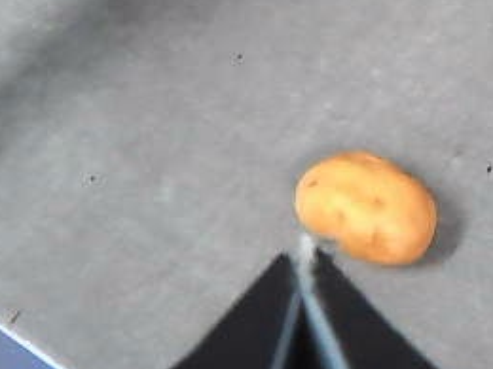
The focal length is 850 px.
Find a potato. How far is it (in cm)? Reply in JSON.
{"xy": [355, 197], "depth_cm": 50.9}
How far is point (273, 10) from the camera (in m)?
0.679
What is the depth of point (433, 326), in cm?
51.3
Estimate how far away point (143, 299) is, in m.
0.558
